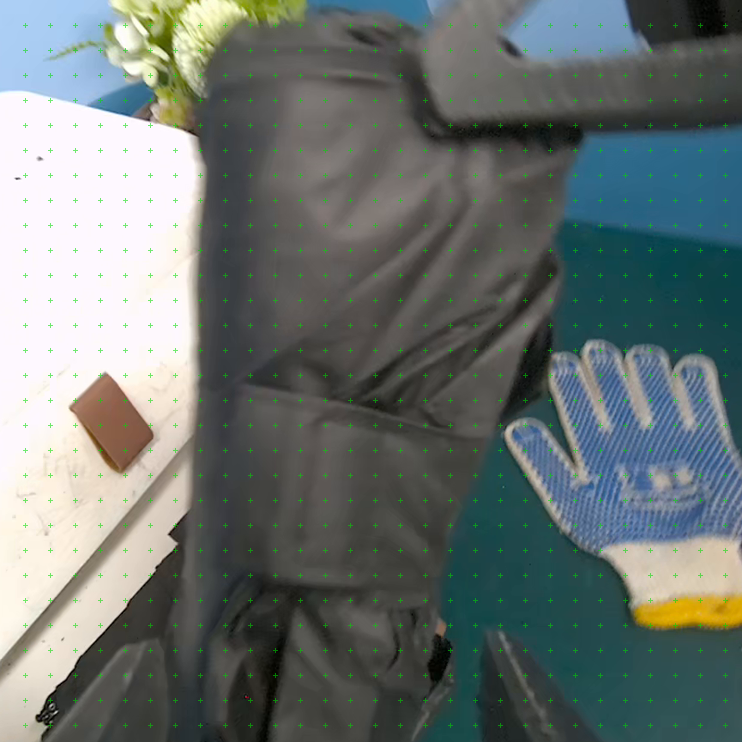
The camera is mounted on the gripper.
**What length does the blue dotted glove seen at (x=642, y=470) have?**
about 20.1 cm

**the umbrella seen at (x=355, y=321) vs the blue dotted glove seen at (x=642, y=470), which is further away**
the blue dotted glove

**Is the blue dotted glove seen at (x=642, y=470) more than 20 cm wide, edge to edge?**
nope

